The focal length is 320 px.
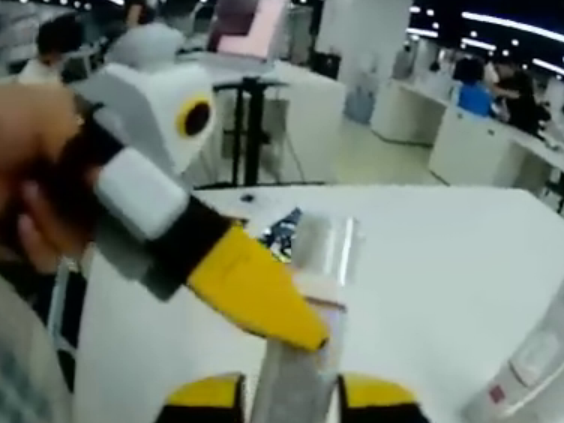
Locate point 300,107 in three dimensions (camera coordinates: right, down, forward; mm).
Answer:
(115, -662, 1911)

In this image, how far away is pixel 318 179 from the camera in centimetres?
224.5

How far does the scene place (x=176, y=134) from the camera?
16.3 cm

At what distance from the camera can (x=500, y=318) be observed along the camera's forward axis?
32.4 centimetres

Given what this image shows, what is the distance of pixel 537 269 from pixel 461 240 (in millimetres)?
179

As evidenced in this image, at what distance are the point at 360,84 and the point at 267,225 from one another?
165.39 inches

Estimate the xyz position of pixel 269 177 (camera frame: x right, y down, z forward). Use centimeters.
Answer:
(-9.0, -23.8, 219.7)

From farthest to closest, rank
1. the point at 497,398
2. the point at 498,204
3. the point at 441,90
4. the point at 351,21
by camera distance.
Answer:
the point at 351,21, the point at 441,90, the point at 498,204, the point at 497,398

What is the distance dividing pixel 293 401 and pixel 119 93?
152 millimetres

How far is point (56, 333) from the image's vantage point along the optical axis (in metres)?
0.435

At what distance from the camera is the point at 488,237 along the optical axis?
1.659 ft

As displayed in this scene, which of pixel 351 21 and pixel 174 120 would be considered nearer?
pixel 174 120

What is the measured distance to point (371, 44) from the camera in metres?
3.963

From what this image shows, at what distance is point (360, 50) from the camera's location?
3.991 m

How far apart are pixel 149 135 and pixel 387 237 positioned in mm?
394

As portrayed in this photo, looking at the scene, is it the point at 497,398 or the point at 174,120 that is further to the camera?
the point at 497,398

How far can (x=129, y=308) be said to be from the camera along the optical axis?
28.6 centimetres

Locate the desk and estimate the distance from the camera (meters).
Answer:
(456, 285), 0.378 meters
